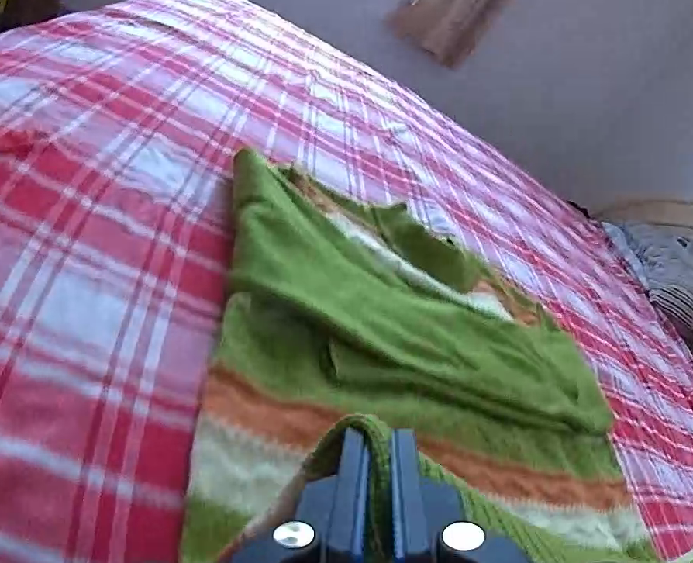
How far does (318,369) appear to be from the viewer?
0.280 m

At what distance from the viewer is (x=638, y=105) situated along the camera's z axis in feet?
6.784

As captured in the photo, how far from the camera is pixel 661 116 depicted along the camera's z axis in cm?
190.1

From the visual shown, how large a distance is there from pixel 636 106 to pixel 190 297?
2.617m

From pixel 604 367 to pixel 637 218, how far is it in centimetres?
153.4

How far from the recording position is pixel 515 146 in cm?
226.9

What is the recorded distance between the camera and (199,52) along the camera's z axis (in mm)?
605

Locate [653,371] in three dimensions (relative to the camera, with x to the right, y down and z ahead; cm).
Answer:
(57.5, 16.0, 74.4)

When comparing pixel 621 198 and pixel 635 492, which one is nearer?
pixel 635 492

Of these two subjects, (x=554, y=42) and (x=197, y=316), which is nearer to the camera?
(x=197, y=316)

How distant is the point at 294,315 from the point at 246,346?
46 millimetres

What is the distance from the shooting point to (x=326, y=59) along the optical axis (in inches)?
42.06

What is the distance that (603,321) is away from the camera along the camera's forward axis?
75.4 cm

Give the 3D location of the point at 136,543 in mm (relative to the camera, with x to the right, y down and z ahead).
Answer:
(-87, 102, 156)

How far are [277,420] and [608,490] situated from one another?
1.062ft

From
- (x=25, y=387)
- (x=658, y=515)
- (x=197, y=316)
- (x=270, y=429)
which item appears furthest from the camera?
(x=658, y=515)

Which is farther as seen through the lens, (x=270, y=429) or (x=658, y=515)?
(x=658, y=515)

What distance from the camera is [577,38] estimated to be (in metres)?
1.923

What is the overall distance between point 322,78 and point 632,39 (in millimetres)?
2012

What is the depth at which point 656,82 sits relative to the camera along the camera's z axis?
1.987 metres

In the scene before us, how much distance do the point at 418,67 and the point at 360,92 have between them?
1292 mm

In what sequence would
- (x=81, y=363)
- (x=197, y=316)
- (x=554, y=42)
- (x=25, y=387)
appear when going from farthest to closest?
(x=554, y=42) → (x=197, y=316) → (x=81, y=363) → (x=25, y=387)

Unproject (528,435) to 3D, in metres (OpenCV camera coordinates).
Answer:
(0.143, 0.120, 0.340)
